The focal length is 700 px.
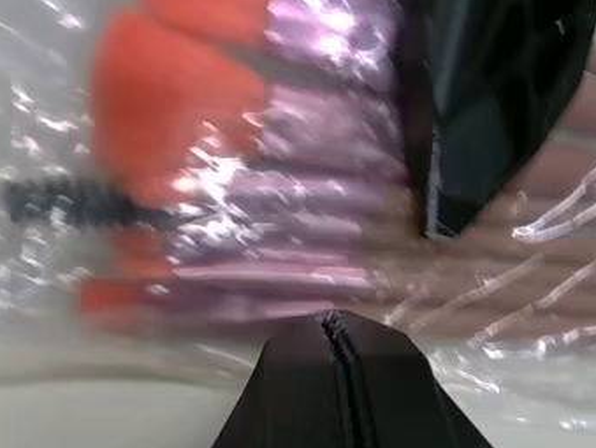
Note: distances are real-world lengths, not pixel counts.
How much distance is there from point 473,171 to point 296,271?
0.033m

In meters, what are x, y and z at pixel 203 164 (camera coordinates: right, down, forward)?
(-0.014, -0.009, 0.102)

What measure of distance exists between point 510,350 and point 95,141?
0.240 feet

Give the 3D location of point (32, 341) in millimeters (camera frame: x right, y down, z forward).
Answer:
(-38, 17, 97)

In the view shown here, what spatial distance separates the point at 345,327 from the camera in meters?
0.088

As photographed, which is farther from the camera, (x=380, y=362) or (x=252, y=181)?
(x=252, y=181)

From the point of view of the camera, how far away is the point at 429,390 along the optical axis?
0.236ft

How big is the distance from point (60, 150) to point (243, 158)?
2.9 cm

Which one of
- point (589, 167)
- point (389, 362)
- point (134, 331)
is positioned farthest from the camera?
point (589, 167)

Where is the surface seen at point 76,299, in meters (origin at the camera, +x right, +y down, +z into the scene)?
(-0.032, 0.011, 0.099)

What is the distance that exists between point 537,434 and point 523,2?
6.5cm

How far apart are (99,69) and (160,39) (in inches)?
0.41

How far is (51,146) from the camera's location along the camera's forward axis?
0.109 meters

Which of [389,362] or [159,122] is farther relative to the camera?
[159,122]

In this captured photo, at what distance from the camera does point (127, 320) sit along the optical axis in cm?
9.8

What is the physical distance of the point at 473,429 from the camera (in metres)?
0.069

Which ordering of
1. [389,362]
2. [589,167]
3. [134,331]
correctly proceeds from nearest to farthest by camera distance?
[389,362], [134,331], [589,167]

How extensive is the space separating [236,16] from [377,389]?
0.068 m

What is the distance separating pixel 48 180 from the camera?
4.11 inches

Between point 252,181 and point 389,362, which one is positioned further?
point 252,181

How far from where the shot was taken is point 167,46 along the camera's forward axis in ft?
0.349

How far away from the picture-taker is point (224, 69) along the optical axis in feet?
0.353

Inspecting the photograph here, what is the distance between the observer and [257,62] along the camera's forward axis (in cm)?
11.0
